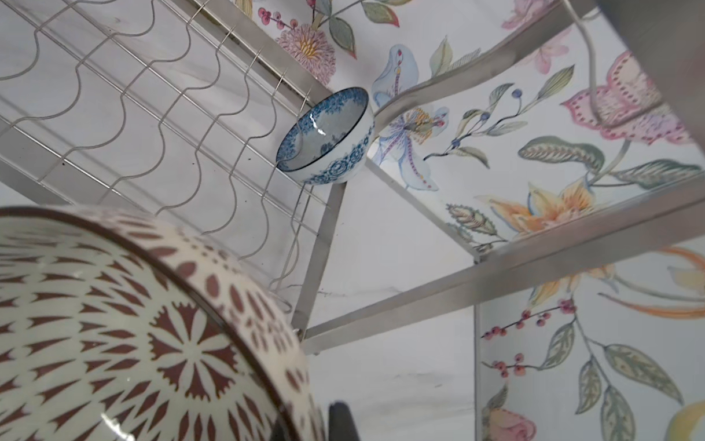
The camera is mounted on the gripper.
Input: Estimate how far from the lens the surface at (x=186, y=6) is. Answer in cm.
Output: 39.8 cm
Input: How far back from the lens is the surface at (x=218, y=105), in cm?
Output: 38.2 cm
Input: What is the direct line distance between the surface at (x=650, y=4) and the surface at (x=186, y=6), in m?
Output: 0.423 m
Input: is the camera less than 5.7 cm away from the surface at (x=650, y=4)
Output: No
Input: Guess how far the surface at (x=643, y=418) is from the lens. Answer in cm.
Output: 48.3 cm
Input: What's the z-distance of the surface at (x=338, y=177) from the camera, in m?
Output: 0.393 m
